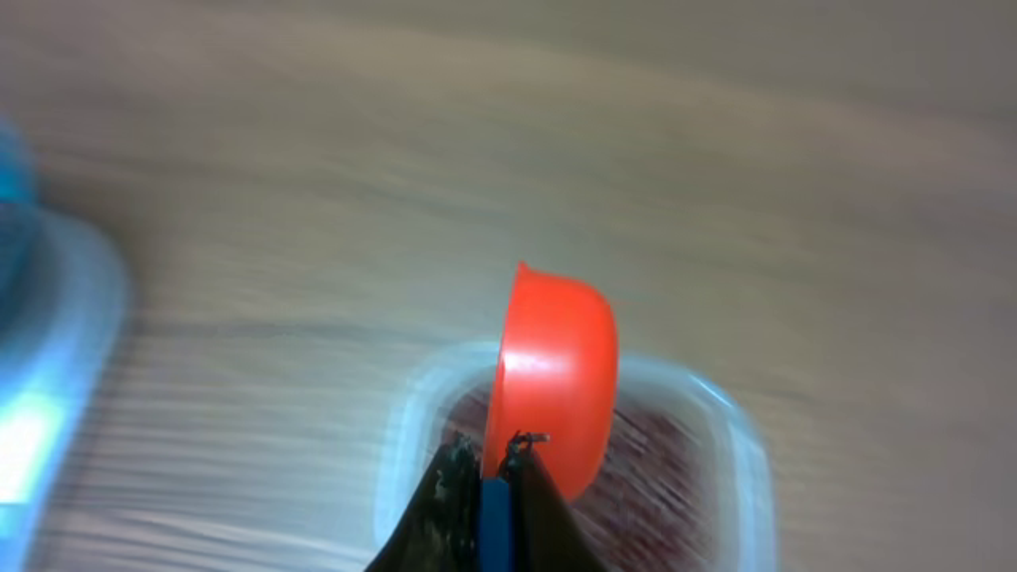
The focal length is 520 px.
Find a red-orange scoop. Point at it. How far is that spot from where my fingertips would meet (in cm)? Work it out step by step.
Where the fingertips would meet: at (503, 473), depth: about 9.5 cm
Red-orange scoop: at (556, 378), depth: about 11.5 cm
Forward = object depth - fingertip depth = 11.5 - 9.5 = 2.0 cm
Right of the fingertips: about 1.2 cm
Down from the fingertips: about -1.4 cm
Total distance = sqrt(forward^2 + right^2 + down^2) = sqrt(2.0^2 + 1.2^2 + (-1.4)^2) = 2.7 cm
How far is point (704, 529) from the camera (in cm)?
24.9
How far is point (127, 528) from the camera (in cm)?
26.4
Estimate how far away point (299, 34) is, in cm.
39.8
